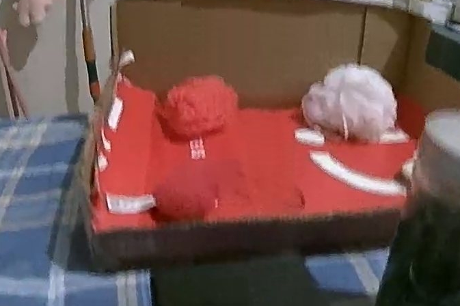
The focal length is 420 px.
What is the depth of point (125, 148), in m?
0.33
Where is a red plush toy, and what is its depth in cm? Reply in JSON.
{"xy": [201, 105], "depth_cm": 39.4}
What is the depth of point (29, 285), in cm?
23.0
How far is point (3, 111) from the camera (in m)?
1.22
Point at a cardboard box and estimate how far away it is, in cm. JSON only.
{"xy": [269, 47], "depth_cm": 45.2}
